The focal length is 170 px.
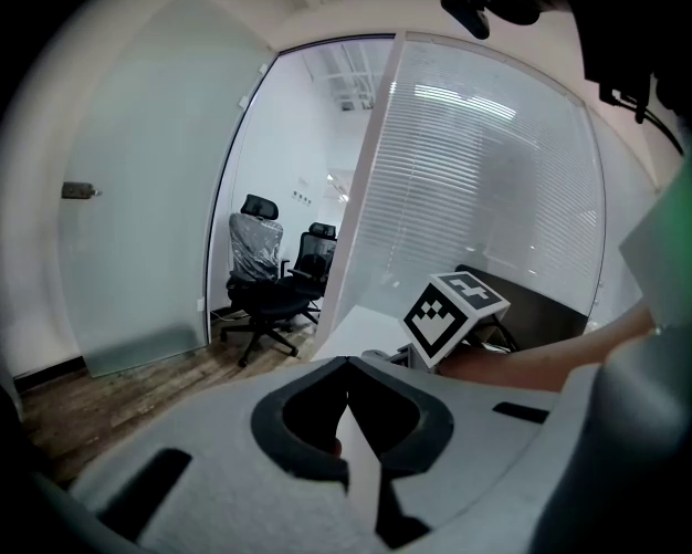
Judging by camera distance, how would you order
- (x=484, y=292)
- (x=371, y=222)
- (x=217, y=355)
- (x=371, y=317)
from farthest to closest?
(x=217, y=355) → (x=371, y=222) → (x=371, y=317) → (x=484, y=292)

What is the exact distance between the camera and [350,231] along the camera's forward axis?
0.600 metres

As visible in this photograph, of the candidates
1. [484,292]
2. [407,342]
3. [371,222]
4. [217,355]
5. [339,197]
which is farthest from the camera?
[339,197]

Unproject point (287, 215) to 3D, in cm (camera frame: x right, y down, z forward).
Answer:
(-71.0, -76.1, 191.6)

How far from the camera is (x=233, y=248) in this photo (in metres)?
1.047

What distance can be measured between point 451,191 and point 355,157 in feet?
8.006

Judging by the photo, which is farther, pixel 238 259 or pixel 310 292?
pixel 310 292

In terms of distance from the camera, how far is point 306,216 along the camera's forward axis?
2.306 m

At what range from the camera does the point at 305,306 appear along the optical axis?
1292 mm

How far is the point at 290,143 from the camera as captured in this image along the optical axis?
1.531m

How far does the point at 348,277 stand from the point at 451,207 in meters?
0.461

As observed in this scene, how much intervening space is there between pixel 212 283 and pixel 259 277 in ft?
1.522

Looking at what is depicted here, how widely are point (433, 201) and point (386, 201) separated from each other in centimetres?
17.3

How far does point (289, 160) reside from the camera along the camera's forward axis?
1.631m

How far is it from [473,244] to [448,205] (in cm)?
16.9

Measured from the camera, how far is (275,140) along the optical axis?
1.346 metres

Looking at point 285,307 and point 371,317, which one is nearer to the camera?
point 371,317

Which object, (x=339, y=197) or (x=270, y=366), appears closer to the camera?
(x=270, y=366)

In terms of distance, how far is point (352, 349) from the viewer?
0.343 m

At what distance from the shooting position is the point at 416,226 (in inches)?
21.90

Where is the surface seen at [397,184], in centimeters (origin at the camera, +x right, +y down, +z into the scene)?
(19.0, -34.5, 55.9)

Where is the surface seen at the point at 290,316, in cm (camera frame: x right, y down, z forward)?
(-39.7, 28.4, 113.7)

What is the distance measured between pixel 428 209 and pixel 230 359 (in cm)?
150.2
